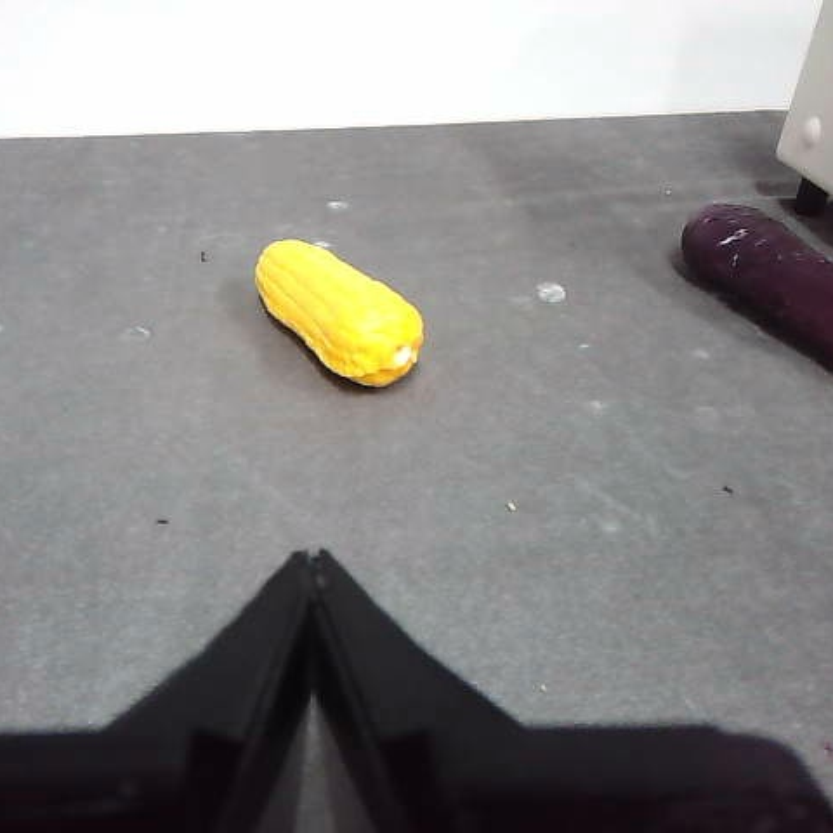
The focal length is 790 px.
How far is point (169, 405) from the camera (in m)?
0.36
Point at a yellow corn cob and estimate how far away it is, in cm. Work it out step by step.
Location: (339, 313)
Edge pixels: (312, 351), (360, 271)
Size in pixels = √((360 - 312)² + (351 - 271)²) = 93 px
Physical size ≈ 4.6 cm
Distance from the camera = focal length · physical size / size in pixels = 790 · 4.6 / 93 = 39.1 cm
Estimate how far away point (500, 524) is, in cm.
29.5
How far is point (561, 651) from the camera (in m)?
0.25
